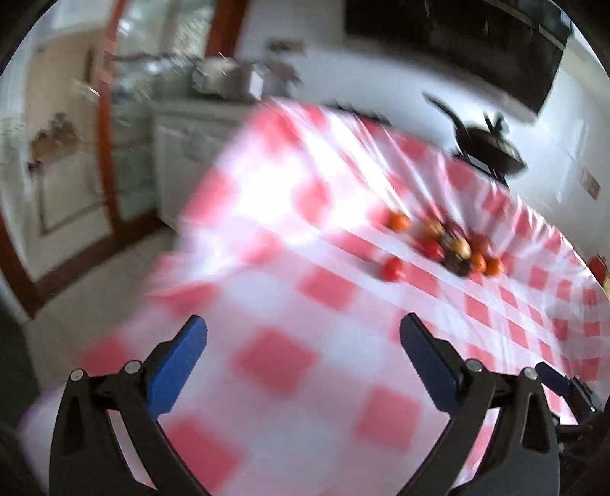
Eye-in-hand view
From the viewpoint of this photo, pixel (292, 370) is 0.177 metres away.
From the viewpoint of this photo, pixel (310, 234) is 0.336 metres away.
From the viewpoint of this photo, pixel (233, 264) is 0.252 metres away.
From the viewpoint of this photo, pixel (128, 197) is 1.085 metres away.
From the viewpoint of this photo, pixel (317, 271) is 0.283 metres away.
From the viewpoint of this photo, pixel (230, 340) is 0.186 metres away.
